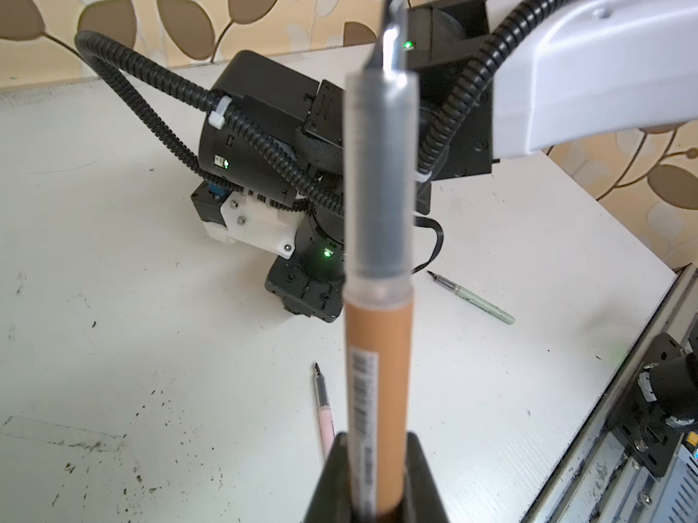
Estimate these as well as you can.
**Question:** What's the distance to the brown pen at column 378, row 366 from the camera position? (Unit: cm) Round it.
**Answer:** 6 cm.

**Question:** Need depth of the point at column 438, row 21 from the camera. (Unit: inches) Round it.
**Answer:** 7 in.

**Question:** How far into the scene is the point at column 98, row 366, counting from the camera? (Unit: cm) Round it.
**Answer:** 32 cm.

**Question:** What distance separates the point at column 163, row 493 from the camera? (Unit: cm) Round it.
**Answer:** 28 cm.

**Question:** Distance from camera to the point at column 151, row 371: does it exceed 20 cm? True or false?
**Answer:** True.

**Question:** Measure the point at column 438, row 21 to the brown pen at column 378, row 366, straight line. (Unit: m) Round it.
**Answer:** 0.17 m.

